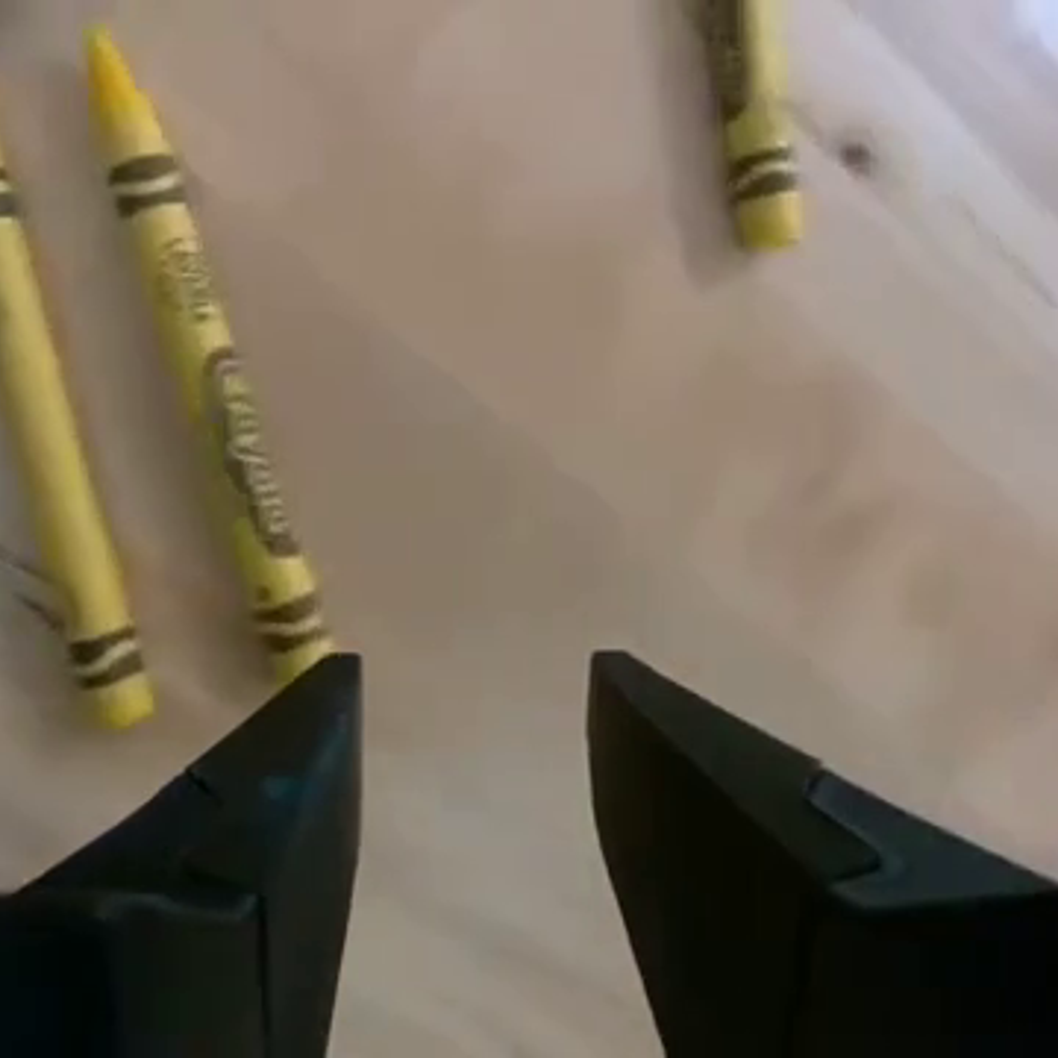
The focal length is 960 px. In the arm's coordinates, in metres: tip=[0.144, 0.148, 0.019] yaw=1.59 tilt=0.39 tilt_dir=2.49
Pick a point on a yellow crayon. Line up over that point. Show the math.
Yellow crayon: at (142, 166)
Going straight down, the gripper lands at: (408, 655)
Error right in the picture ≈ -0.038 m
Error up in the picture ≈ 0.067 m
Picture right, in the arm's axes = (cos(yaw), sin(yaw)) = (cos(1.59), sin(1.59)) = (-0.019, 1.000)
Picture up, in the arm's axes = (-sin(yaw), cos(yaw)) = (-1.000, -0.019)
Move = error right × picture right + error up × picture up = -0.038 × (-0.019, 1.000) + 0.067 × (-1.000, -0.019) = (-0.066, -0.039) m
Target = tip + move = (0.144, 0.148) + (-0.066, -0.039) = (0.078, 0.109) m
Distance to move = √((-0.066)² + (-0.039)²) = 0.077 m
Lined up already (within 0.02 m)? 0.077 ≥ 0.02, so no
